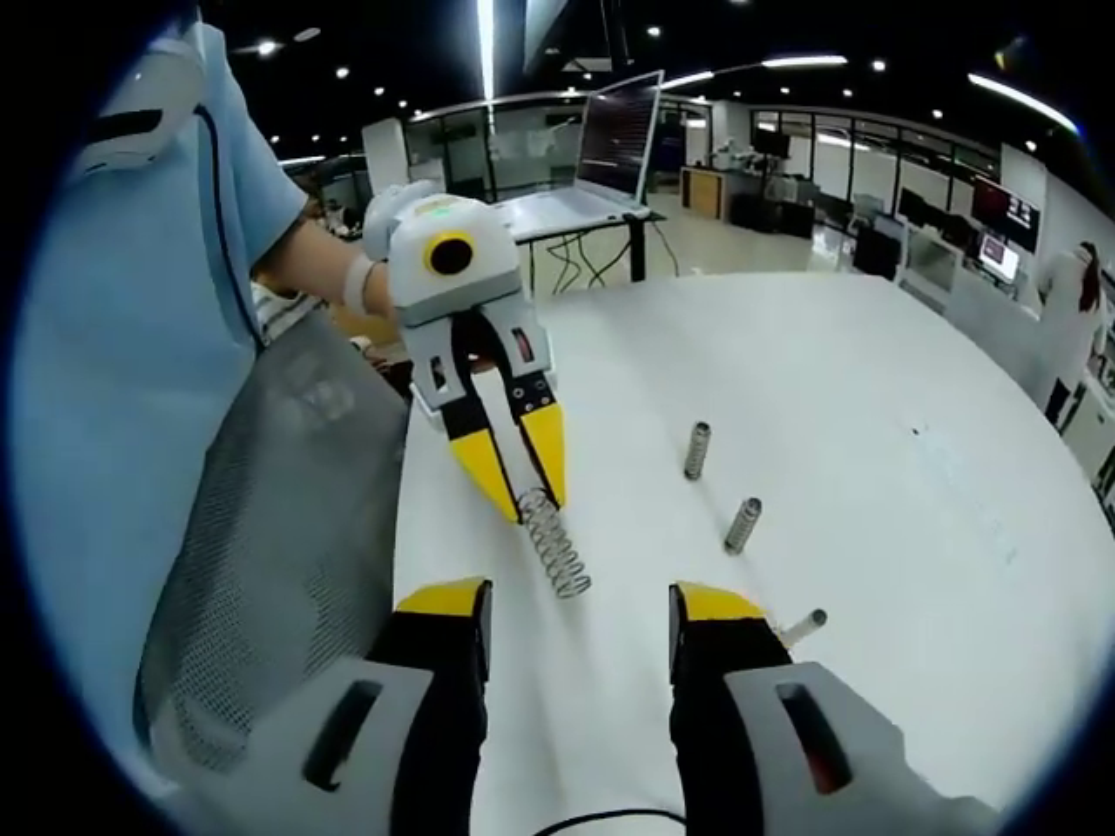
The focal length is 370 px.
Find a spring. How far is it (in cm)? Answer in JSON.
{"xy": [567, 573], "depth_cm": 15.5}
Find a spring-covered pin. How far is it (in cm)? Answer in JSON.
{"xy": [744, 521], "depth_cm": 22.1}
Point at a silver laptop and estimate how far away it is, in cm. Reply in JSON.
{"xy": [621, 112], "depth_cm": 45.5}
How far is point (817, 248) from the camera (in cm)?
337.6
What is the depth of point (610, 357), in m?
0.455
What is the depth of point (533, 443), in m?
0.171
